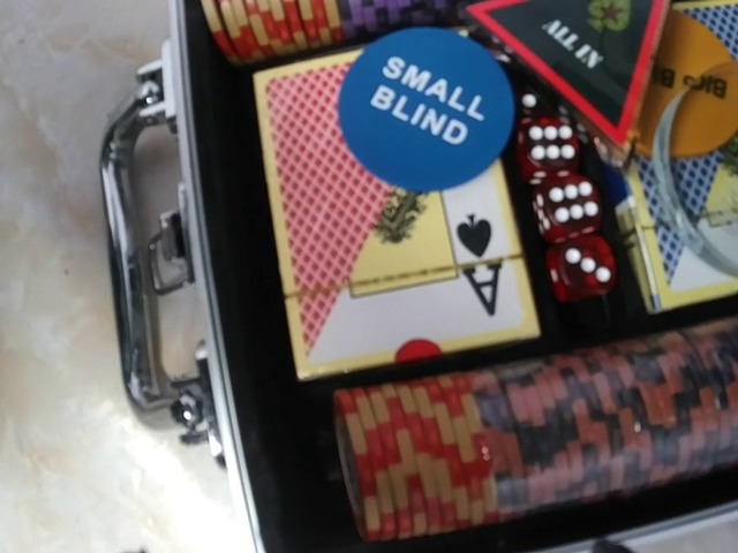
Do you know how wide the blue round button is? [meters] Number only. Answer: 0.048
